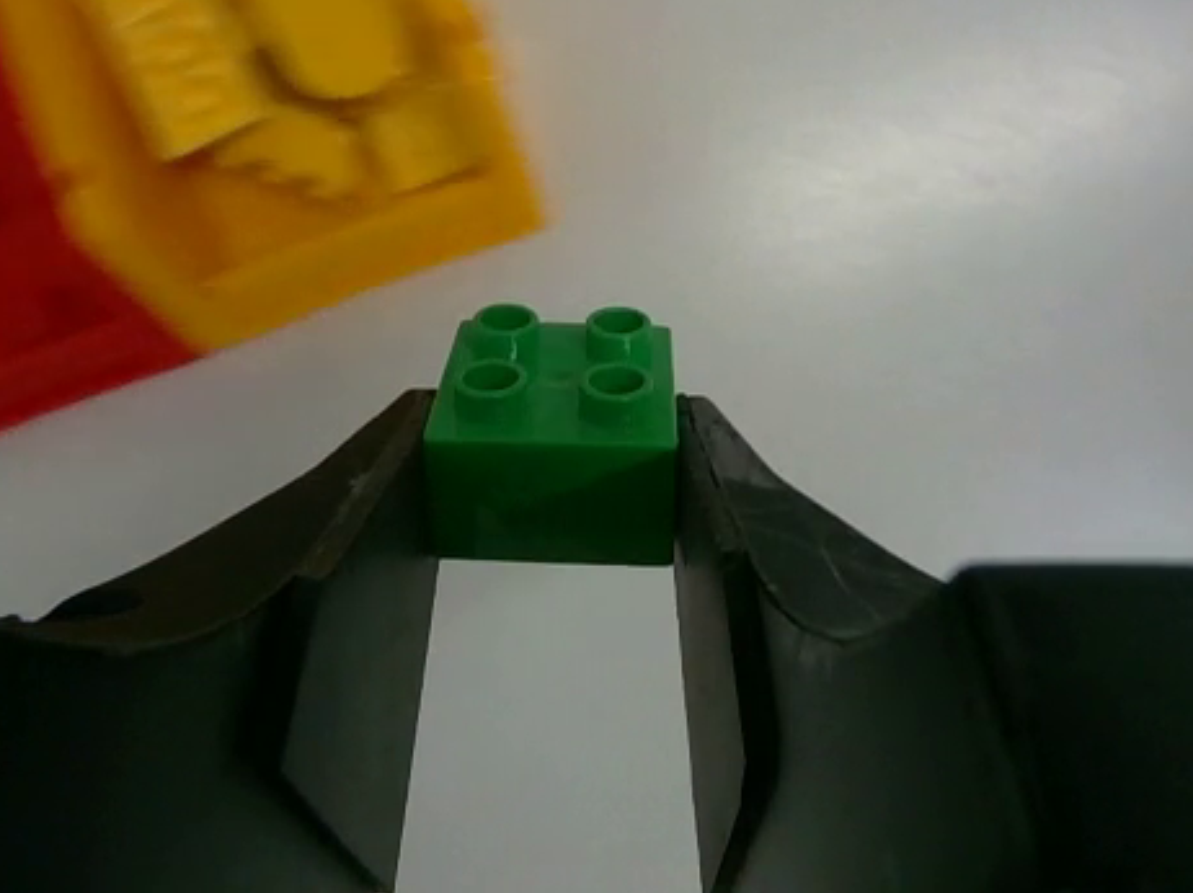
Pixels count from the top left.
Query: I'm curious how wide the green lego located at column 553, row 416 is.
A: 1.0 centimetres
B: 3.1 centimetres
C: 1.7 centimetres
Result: B
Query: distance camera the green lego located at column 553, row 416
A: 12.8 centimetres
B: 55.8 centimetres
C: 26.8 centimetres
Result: A
